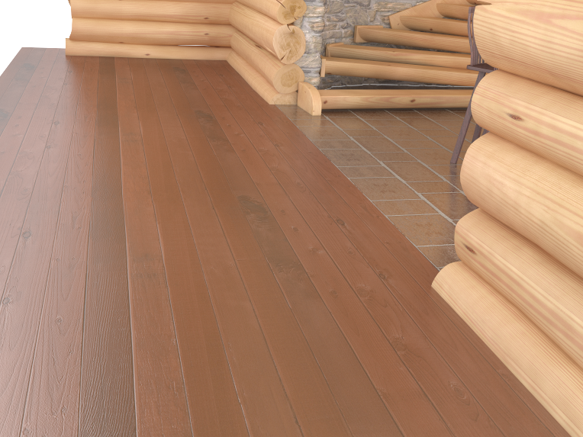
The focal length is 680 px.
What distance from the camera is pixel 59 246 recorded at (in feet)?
12.8

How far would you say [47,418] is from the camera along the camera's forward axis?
2.51 meters

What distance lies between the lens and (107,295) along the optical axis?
339cm

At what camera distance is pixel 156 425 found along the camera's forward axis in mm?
2495

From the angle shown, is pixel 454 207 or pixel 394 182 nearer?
pixel 454 207

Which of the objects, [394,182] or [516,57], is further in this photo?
[394,182]

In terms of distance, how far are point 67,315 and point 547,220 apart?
219cm

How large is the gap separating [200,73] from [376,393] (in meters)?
7.22

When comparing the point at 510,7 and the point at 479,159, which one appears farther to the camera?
the point at 479,159

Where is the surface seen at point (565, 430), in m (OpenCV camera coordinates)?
(1.06, 0.83, 2.58)

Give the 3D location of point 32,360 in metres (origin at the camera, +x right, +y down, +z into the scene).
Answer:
(-1.08, 0.59, 2.84)

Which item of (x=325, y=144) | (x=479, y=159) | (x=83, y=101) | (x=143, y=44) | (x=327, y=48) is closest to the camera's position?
(x=479, y=159)

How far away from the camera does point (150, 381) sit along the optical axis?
275 centimetres

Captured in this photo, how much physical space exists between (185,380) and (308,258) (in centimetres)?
134

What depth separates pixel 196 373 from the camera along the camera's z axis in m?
2.81

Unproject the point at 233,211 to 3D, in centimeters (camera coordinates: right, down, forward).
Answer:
(-39, -5, 455)

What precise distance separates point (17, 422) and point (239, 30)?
7.94 metres

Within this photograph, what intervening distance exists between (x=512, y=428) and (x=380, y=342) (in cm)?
74

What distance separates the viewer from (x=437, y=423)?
8.49 feet

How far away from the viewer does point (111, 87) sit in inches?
317

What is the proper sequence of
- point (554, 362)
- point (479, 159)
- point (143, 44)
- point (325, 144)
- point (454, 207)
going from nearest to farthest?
point (554, 362), point (479, 159), point (454, 207), point (325, 144), point (143, 44)

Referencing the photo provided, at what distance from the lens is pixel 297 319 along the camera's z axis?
3273mm

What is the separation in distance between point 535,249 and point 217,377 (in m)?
1.54
